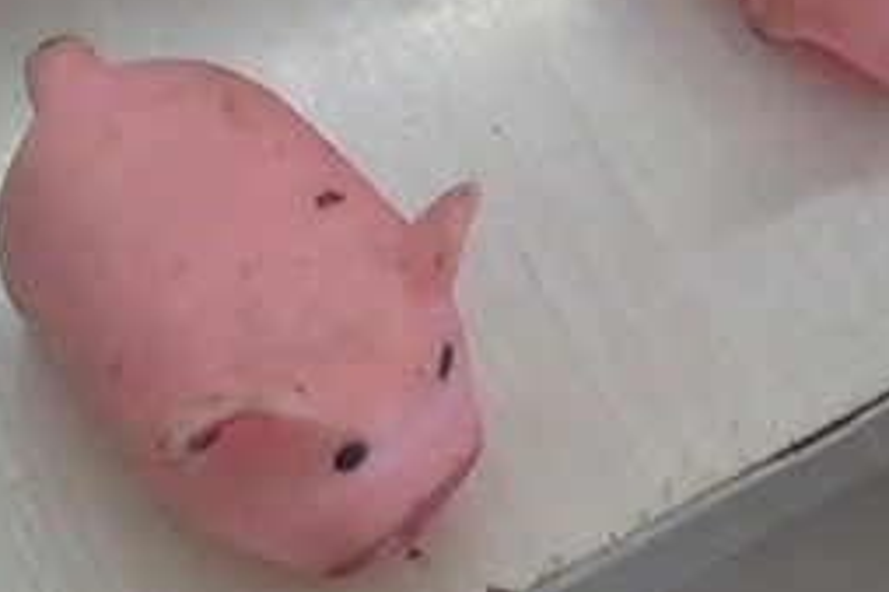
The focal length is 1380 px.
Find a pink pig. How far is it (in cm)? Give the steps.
Location: (229, 292)
Edges: (1, 197), (481, 426)
Apparent size = sqrt((481 - 1)**2 + (426 - 197)**2) = 532 px
True size ~ 4.4 cm
Distance = focal length * true size / apparent size = 1380 * 4.4 / 532 = 11.4 cm
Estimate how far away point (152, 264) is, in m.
0.105
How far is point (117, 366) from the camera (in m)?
0.106
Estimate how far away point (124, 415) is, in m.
0.107
